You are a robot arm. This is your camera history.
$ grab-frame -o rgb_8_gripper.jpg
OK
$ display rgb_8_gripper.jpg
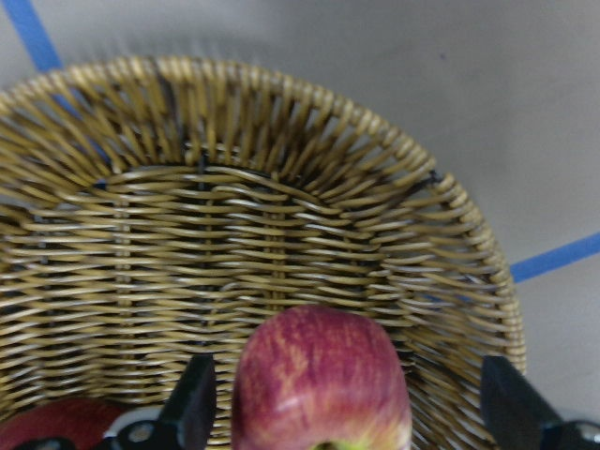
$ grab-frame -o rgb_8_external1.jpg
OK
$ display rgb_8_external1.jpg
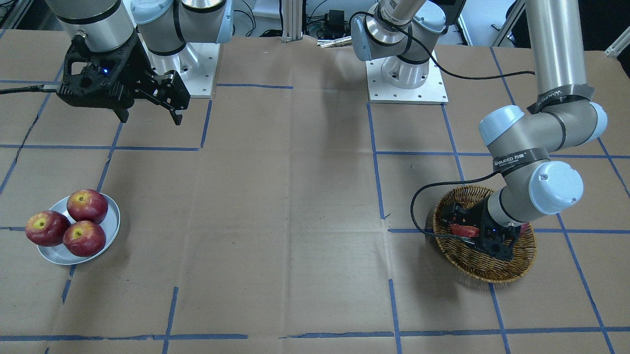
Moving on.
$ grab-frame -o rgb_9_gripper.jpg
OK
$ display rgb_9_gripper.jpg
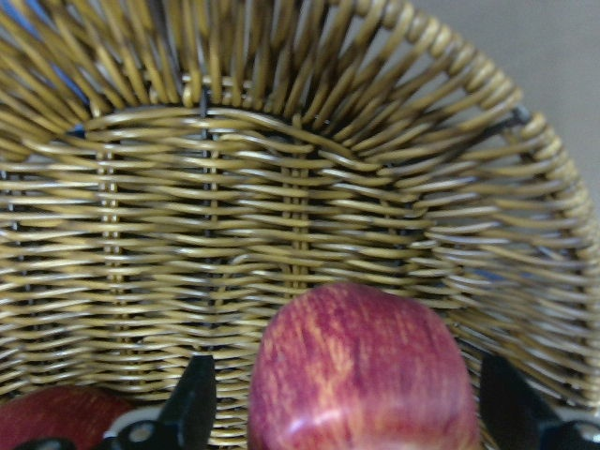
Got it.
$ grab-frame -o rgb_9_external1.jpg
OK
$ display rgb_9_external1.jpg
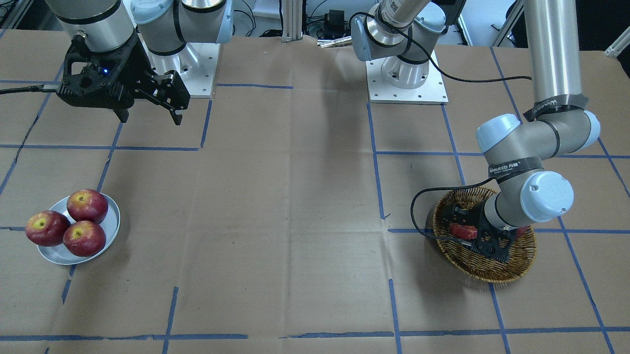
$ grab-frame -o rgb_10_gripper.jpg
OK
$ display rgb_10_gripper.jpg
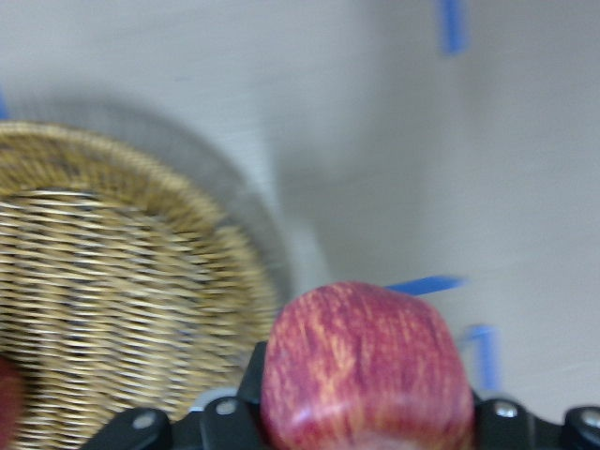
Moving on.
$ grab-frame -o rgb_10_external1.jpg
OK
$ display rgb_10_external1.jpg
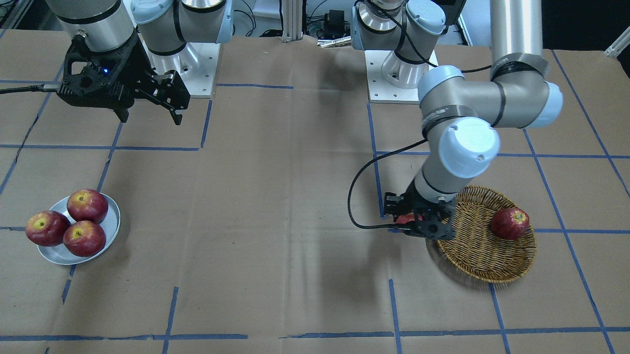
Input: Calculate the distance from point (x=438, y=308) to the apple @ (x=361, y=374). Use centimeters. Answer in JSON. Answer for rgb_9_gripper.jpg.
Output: {"result_cm": 10.1}
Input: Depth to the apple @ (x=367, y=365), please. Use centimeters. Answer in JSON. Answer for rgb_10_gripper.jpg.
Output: {"result_cm": 10.4}
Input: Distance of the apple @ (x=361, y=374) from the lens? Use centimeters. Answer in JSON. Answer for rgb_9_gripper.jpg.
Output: {"result_cm": 10.1}
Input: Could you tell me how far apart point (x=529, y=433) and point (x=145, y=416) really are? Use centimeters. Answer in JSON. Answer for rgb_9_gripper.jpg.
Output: {"result_cm": 9.2}
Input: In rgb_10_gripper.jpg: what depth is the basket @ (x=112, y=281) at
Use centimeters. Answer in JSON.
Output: {"result_cm": 24.9}
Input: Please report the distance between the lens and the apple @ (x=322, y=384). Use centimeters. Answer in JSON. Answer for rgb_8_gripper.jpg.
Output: {"result_cm": 14.8}
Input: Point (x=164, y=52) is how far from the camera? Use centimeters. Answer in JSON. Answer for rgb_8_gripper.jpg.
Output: {"result_cm": 17.2}
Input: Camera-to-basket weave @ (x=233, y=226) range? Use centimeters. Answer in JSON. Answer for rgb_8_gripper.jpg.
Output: {"result_cm": 19.5}
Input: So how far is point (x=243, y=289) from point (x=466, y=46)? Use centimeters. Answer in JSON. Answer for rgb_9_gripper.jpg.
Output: {"result_cm": 12.4}
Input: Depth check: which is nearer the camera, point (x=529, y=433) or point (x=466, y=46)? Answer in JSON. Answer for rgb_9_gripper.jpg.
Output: {"result": "point (x=529, y=433)"}
